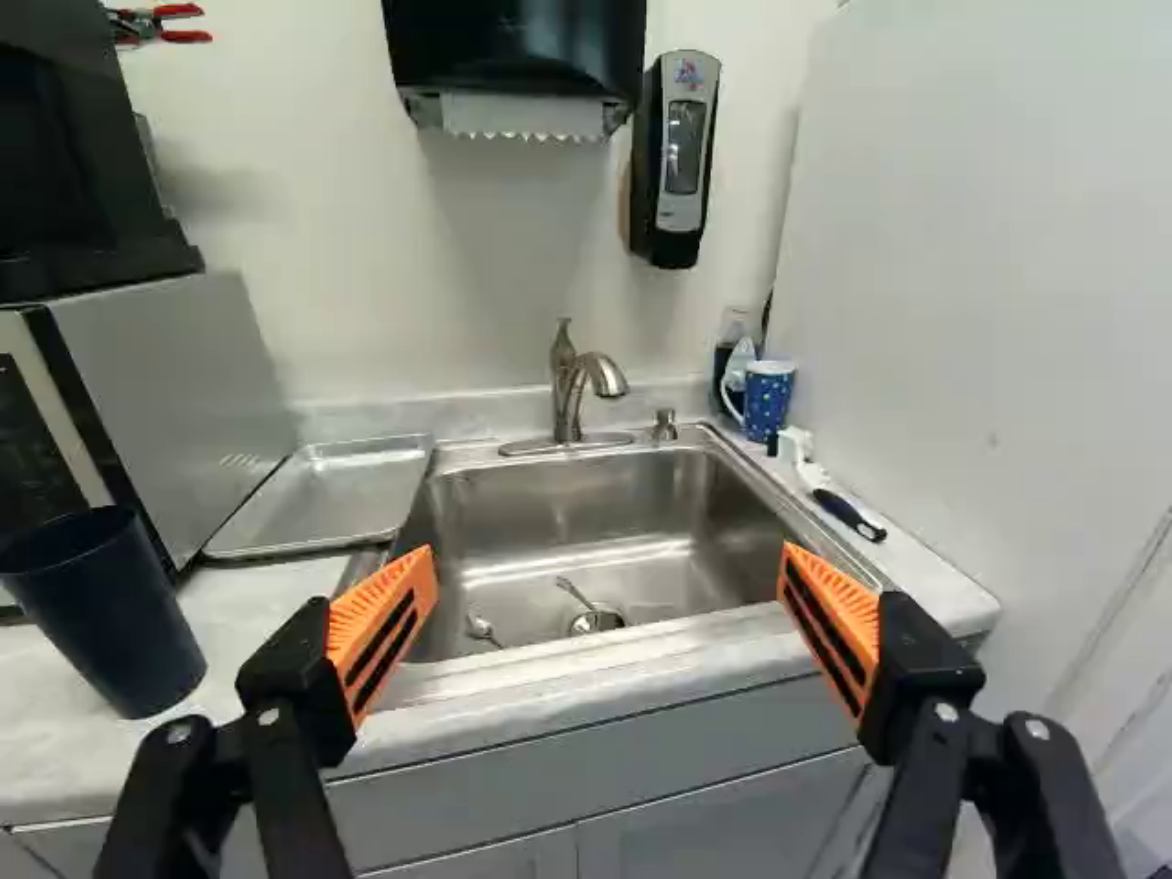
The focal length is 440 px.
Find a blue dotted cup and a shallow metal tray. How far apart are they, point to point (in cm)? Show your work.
Blue dotted cup: at (766, 376), depth ~ 77.6 cm
Shallow metal tray: at (339, 495), depth ~ 67.9 cm
Offset in the image plane ~ 73.0 cm
Depth offset = 77.6 - 67.9 = 9.7 cm
Total distance = sqrt(offset in the image plane**2 + depth offset**2) = sqrt(73.0**2 + 9.7**2) = 73.6 cm
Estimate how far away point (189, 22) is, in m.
0.55
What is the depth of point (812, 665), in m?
0.42
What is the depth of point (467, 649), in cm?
67.2
